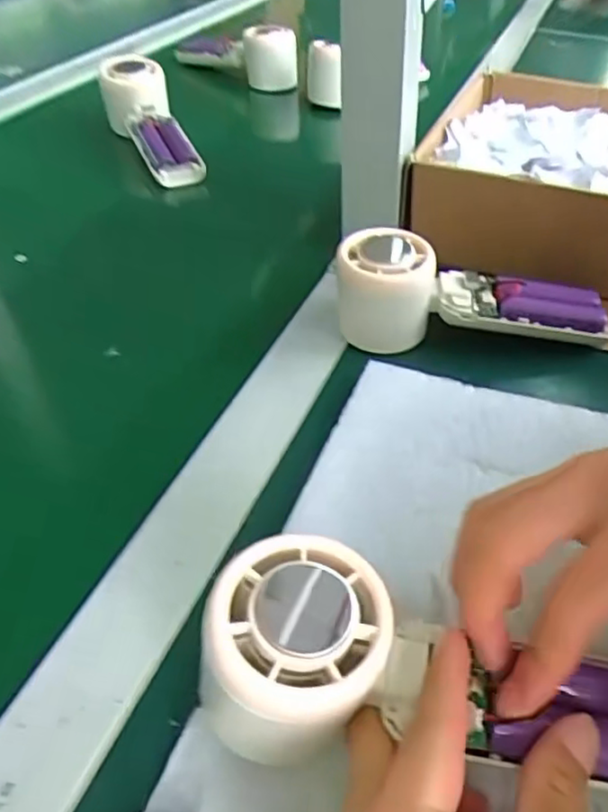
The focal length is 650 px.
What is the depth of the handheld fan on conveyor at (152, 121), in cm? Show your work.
Edges: (118, 55), (178, 189)
Physical size ≈ 13.2 cm
Size in pixels = √((178 − 118)² + (189 − 55)²) = 147 px
Depth = focal length × physical size / size in pixels = 650 × 13.2 / 147 = 58.4 cm
